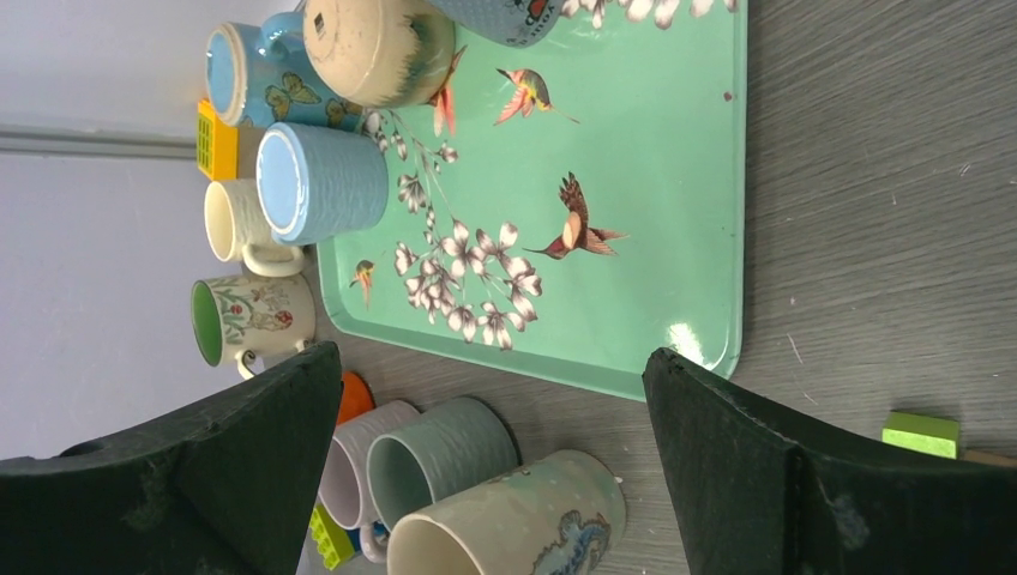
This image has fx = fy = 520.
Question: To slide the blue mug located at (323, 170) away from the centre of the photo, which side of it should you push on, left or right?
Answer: Right

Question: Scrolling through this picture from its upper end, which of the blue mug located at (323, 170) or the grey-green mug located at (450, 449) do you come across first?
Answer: The blue mug

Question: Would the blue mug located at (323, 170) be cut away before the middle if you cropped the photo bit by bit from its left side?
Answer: Yes

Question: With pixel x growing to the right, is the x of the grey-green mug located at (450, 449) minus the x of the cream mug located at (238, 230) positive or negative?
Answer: Positive

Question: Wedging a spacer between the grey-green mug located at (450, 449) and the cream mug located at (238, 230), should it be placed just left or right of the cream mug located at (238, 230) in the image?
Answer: Right

